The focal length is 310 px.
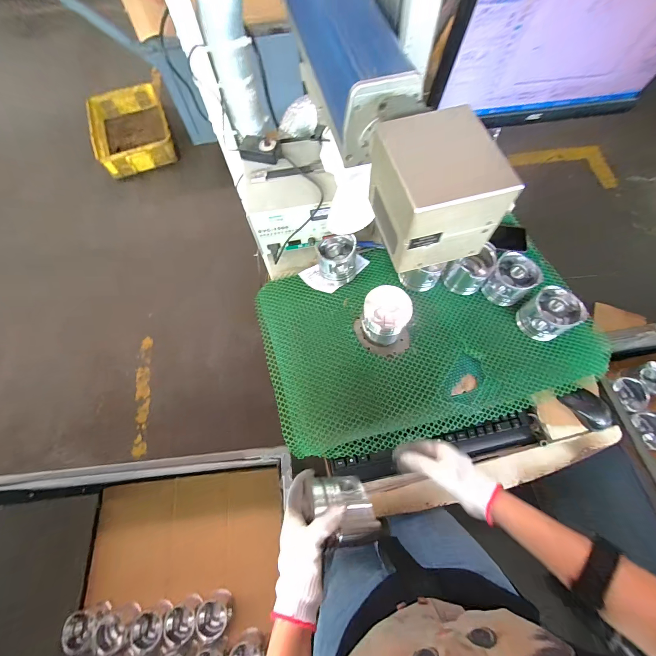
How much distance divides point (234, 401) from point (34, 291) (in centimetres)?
112.3

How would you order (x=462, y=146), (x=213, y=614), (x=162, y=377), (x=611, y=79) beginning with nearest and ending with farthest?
(x=462, y=146), (x=611, y=79), (x=213, y=614), (x=162, y=377)

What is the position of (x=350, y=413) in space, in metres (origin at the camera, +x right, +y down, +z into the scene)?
(0.044, 0.167, 0.600)

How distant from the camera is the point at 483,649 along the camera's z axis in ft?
0.743

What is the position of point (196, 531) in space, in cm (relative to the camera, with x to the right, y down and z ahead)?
(-43.7, 67.3, 101.5)

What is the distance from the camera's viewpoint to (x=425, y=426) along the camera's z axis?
1.957 ft

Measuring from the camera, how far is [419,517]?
0.651m

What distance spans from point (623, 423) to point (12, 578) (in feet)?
5.387

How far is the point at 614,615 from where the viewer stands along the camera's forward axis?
313 millimetres

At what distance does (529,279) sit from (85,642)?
1504 millimetres

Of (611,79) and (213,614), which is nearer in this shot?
(611,79)

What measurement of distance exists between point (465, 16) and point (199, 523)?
137.7cm

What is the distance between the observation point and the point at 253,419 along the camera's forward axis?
1293 mm

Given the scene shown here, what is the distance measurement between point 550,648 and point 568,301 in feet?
1.902

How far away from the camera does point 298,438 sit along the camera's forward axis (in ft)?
1.965

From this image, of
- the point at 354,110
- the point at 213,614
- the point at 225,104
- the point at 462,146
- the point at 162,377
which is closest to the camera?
the point at 462,146

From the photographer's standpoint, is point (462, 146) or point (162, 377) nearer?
point (462, 146)

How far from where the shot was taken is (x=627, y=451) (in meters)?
0.652

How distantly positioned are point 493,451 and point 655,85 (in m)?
2.342

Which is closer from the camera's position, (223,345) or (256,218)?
(256,218)

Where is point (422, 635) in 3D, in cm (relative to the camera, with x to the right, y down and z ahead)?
(7.7, 25.3, 25.1)

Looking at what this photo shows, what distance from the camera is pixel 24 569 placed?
909 millimetres

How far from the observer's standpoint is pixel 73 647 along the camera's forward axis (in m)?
0.853
